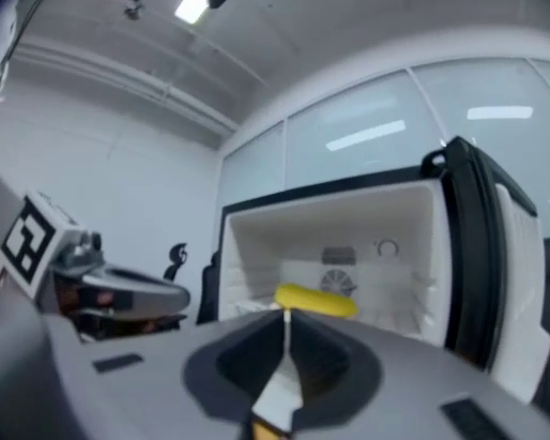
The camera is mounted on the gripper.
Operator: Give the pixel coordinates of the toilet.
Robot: No toilet visible.
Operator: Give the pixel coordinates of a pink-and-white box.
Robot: Not in the image.
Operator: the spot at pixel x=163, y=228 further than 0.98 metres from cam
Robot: Yes.
